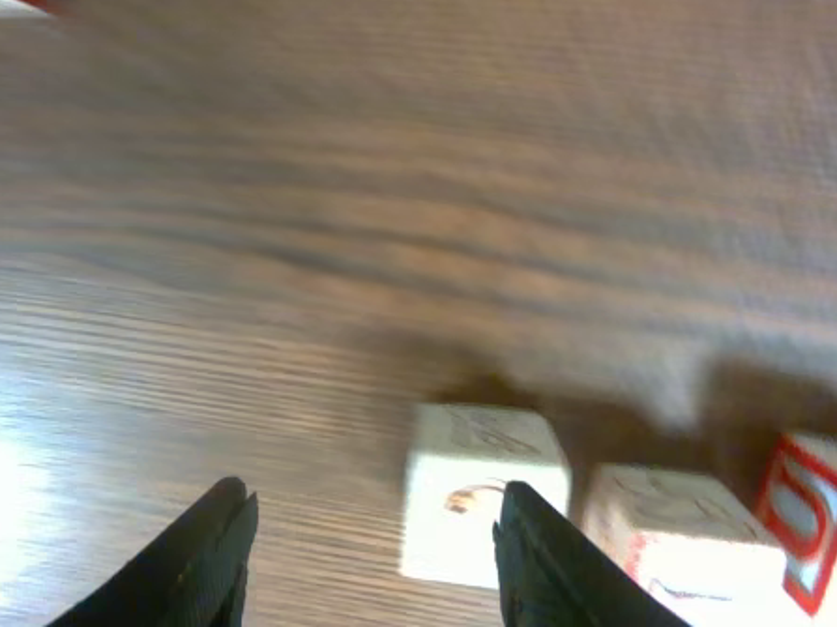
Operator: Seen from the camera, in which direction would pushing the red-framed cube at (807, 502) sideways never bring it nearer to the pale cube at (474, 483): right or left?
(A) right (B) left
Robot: (A) right
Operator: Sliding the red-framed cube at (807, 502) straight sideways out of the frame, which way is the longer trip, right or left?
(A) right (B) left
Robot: (B) left
